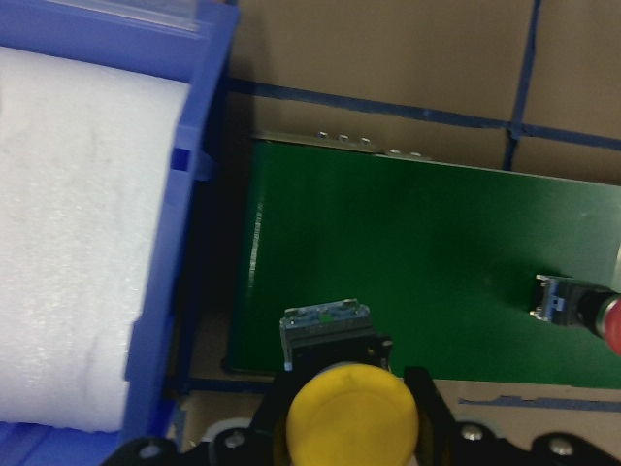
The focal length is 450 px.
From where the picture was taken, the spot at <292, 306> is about 11 inches away.
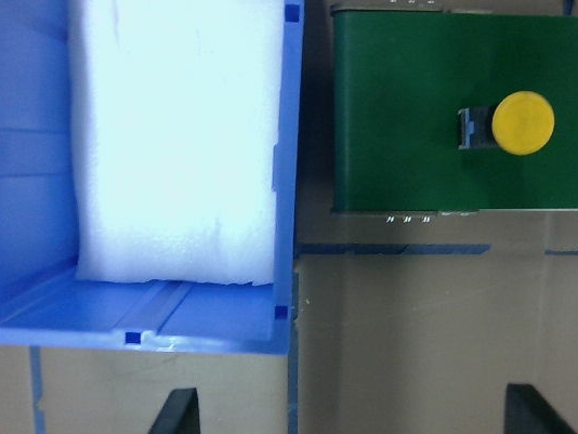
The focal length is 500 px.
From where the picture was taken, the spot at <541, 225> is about 18 inches away.
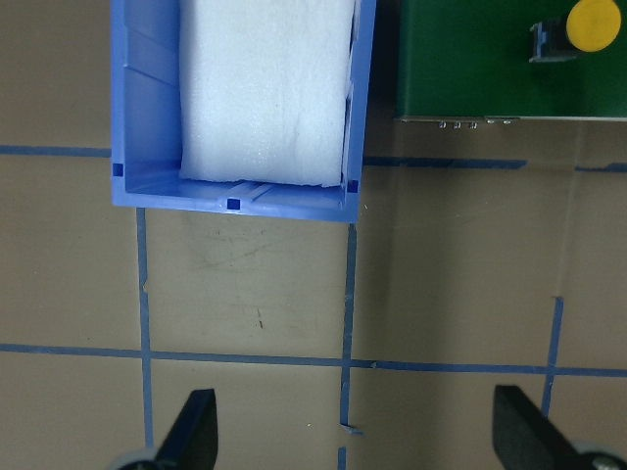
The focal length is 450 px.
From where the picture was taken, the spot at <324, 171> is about 18 inches away.
